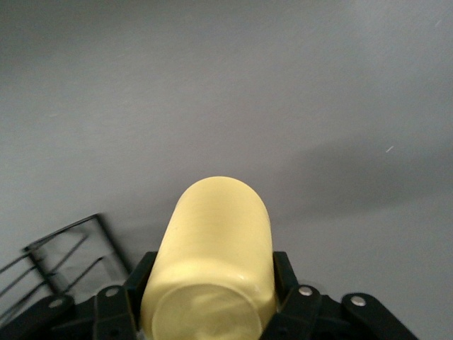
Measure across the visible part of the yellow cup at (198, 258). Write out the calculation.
True size ≈ 5.3 cm
Edge pixels: (156, 258), (272, 258)
Size in pixels = 272 − 156 = 116 px
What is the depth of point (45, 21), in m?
0.30
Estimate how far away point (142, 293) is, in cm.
12.8
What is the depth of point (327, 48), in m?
0.27
